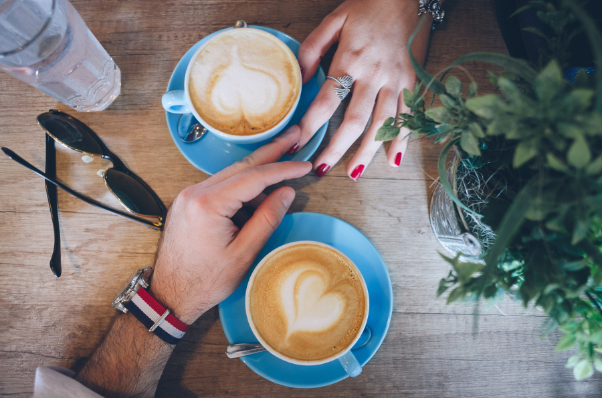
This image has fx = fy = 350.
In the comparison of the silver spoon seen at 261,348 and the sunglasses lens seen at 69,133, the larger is the silver spoon.
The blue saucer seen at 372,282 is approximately 15 cm in width.
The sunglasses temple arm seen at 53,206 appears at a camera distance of 33 cm.
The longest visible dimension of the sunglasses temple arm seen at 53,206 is 13 cm.
